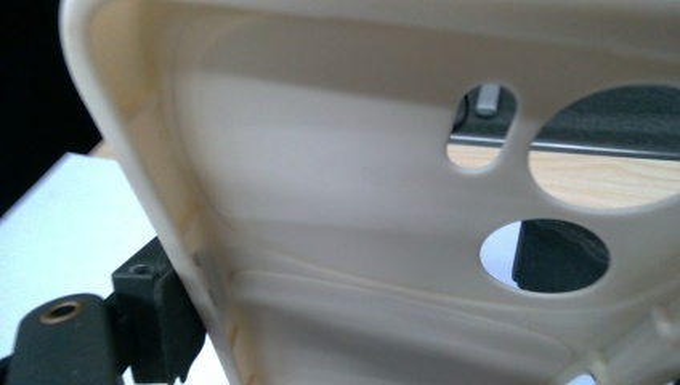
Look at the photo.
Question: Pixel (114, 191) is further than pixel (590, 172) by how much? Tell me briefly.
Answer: Just about 13.4 cm.

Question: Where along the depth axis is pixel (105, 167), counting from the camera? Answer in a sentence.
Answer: The depth is 49.2 cm.

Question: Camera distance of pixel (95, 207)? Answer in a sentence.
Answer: It's 44.4 cm away.

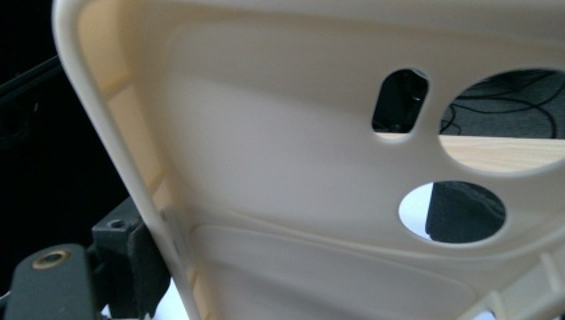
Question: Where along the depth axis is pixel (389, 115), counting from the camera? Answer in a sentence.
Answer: The depth is 137.5 cm.

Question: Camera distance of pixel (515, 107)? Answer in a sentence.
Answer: It's 122.1 cm away.

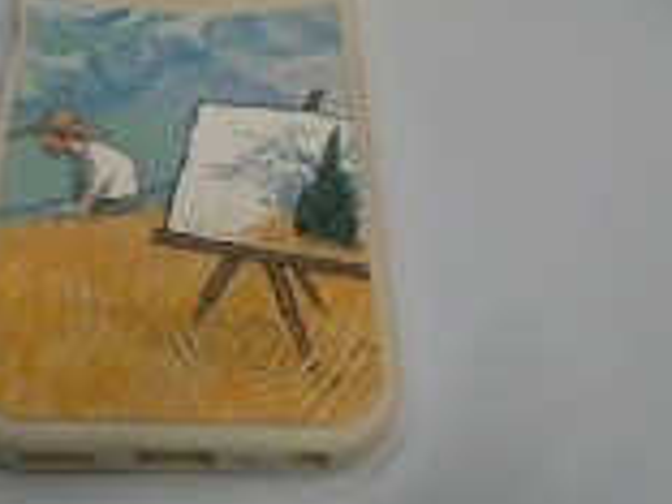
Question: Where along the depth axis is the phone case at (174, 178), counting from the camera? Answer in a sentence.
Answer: The depth is 19.1 cm.

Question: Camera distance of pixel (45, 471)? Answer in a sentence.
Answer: It's 16.4 cm away.

